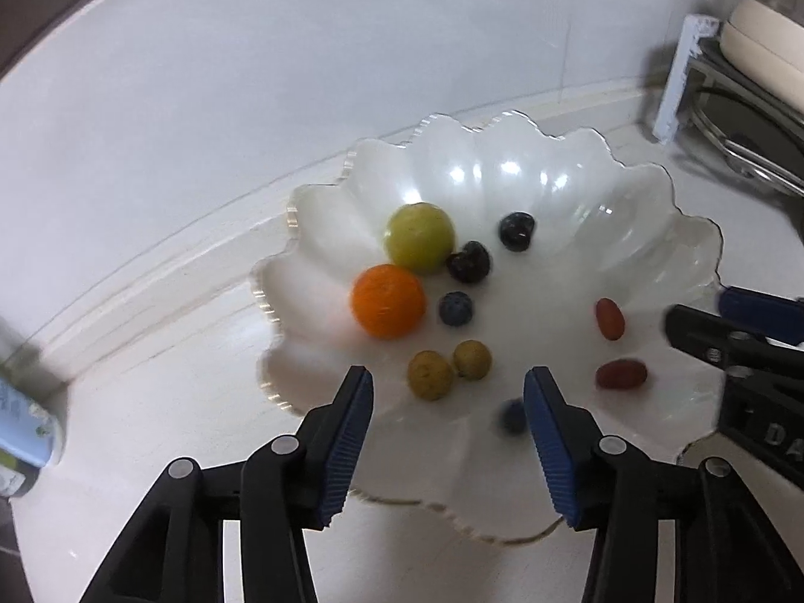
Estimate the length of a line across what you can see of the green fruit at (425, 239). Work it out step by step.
True size ~ 4.6 cm
Endpoints: (387, 224), (452, 250)
Size in the image = sqrt((452 - 387)**2 + (250 - 224)**2) = 70 px
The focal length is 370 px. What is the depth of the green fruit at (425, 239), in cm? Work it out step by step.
Distance from the camera = focal length * true size / size in the image = 370 * 4.6 / 70 = 24.3 cm
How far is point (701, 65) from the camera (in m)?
0.262
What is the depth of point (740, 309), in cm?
13.8
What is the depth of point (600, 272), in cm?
25.8
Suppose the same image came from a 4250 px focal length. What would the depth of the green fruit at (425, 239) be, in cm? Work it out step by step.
Distance from the camera = focal length * true size / size in the image = 4250 * 4.6 / 70 = 279.3 cm
